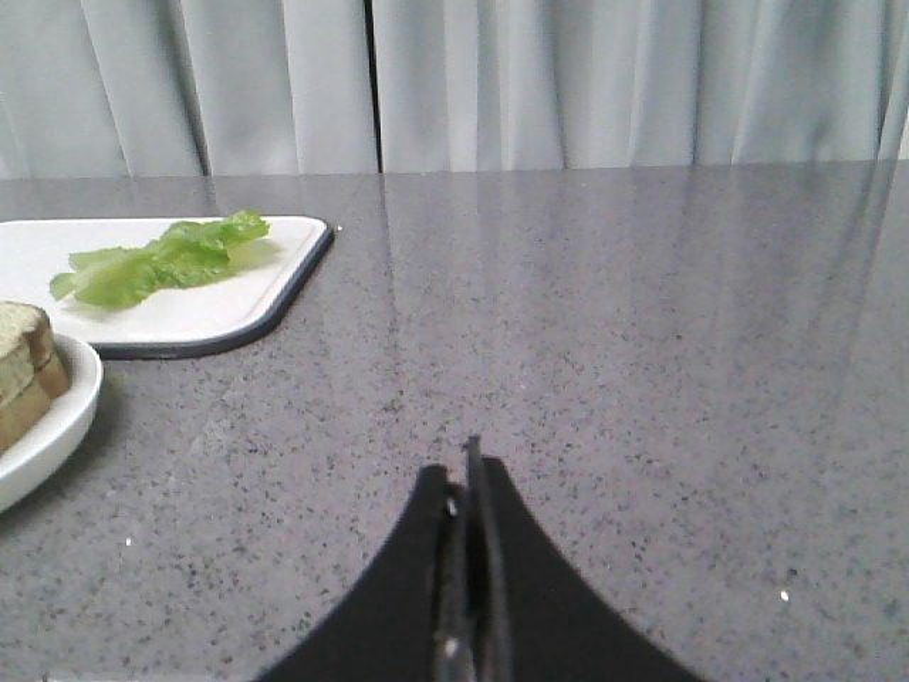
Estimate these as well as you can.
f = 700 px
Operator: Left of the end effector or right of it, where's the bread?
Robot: left
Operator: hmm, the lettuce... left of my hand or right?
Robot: left
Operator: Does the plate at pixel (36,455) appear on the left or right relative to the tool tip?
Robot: left
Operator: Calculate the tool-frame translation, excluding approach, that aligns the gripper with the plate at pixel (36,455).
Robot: 159mm left, 68mm down
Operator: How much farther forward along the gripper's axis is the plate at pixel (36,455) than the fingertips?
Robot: 132mm
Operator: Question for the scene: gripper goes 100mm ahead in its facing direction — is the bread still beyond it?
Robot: yes
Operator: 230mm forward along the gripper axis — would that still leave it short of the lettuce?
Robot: yes
